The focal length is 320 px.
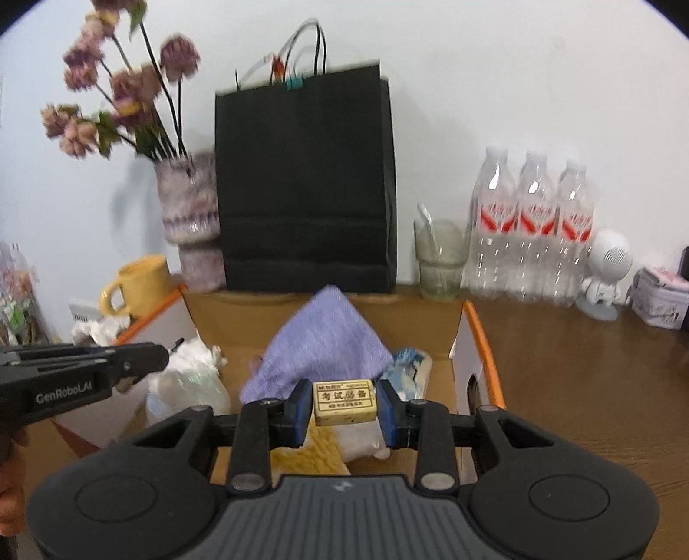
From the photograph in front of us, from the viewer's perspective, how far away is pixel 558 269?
412mm

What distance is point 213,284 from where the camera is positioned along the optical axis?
1.759 ft

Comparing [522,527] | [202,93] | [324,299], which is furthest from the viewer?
[202,93]

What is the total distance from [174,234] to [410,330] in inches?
16.04

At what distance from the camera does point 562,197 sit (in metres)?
0.377

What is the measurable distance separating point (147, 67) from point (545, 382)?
0.633m

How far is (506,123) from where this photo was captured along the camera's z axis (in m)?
0.397

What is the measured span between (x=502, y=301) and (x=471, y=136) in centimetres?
25.4

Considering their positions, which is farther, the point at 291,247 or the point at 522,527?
the point at 291,247

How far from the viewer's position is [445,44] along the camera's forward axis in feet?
1.220

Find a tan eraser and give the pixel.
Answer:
(343, 399)

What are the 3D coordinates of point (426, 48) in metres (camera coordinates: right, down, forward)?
(0.122, -0.354, 0.384)

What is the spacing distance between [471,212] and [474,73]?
0.733 feet

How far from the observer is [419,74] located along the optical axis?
0.406 m

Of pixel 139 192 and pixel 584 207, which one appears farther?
pixel 139 192

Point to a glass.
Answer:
(441, 258)

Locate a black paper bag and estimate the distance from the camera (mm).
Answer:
(304, 180), 408 mm

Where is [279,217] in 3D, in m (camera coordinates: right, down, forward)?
(-0.090, -0.088, 0.437)

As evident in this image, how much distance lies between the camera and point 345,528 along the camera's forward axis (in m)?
0.040

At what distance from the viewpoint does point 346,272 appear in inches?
17.13
